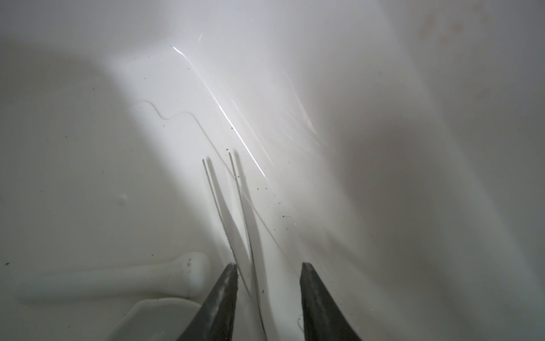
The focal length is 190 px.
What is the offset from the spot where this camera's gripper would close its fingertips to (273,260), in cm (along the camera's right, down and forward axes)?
(0.4, 1.7, 5.5)

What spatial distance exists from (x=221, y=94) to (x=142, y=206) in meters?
0.09

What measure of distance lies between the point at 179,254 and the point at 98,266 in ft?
0.15

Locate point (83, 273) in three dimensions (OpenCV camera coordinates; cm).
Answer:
(-11.2, 5.9, 11.6)

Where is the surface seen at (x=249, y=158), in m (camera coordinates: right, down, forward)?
(-0.016, -0.007, 0.152)

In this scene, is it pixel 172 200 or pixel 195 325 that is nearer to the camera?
pixel 195 325

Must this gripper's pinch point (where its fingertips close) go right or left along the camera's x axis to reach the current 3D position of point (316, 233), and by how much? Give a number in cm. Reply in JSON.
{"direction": "right", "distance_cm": 3.9}

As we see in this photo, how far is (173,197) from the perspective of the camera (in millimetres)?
135

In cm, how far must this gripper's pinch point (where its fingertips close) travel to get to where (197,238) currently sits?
6.5

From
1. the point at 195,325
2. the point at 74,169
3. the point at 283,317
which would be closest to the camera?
the point at 195,325

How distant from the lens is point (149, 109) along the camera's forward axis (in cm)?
13.7

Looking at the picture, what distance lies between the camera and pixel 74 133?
12.3 cm

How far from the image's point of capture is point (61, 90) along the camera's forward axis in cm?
12.3

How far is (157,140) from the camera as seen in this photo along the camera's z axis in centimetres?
13.6

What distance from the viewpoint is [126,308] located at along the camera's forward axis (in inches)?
4.59

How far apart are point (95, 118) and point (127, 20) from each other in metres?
0.06

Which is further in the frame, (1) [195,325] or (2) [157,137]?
(2) [157,137]

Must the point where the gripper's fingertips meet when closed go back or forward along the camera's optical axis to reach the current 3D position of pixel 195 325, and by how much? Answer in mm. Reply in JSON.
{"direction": "back", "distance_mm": 33}

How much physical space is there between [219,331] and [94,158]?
0.417 ft

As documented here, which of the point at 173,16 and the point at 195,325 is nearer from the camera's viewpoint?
the point at 195,325

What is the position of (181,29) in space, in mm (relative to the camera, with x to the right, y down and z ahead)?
(-64, -94, 139)

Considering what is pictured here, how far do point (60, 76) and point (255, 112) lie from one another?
4.94 inches

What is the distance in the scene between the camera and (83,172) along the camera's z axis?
0.12m

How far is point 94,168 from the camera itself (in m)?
0.12

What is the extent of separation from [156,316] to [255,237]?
0.235 feet

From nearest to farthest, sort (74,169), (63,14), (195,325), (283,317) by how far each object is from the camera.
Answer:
(195,325) < (63,14) < (74,169) < (283,317)

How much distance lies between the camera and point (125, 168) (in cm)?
12.9
